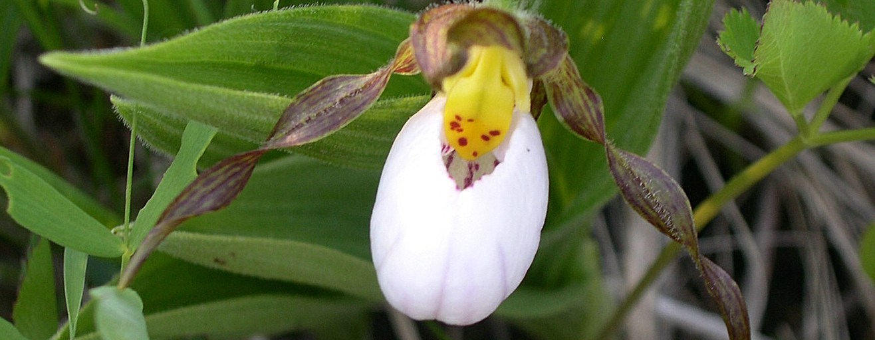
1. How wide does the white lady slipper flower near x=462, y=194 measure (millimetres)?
Just about 18 mm.
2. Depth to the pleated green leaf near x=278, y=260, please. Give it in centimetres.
I'd say 15.2 cm.
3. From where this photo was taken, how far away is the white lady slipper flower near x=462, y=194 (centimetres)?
The camera is 12.8 cm from the white lady slipper flower near x=462, y=194.
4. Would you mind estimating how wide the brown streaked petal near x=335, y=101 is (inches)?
0.2 in or so.
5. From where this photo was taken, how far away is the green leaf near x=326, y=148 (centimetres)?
About 14.4 cm from the camera.
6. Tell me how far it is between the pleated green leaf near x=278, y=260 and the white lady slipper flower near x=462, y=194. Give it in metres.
The distance is about 0.035 m.
